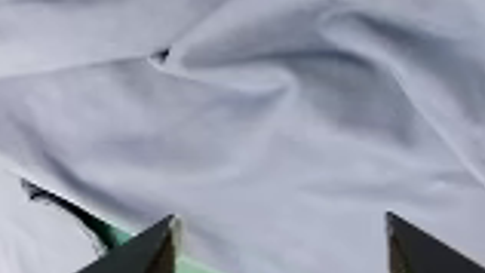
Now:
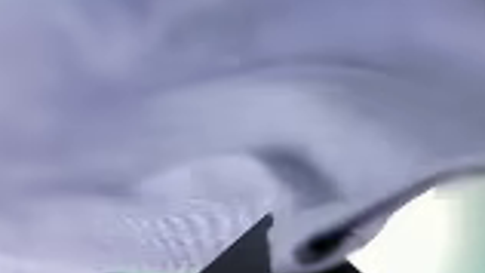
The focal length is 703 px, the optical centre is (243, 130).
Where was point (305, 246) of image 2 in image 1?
on the gripper
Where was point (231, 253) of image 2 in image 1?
on the gripper
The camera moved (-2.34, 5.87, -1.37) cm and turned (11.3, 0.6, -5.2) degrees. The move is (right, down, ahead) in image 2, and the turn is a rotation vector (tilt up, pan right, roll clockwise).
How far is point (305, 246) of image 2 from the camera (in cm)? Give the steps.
In image 1: it moves with the camera, so can't triangulate
Depth by eye ≈ 14.4 cm
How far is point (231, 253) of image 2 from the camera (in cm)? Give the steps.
In image 1: it moves with the camera, so can't triangulate
Depth by eye ≈ 14.1 cm
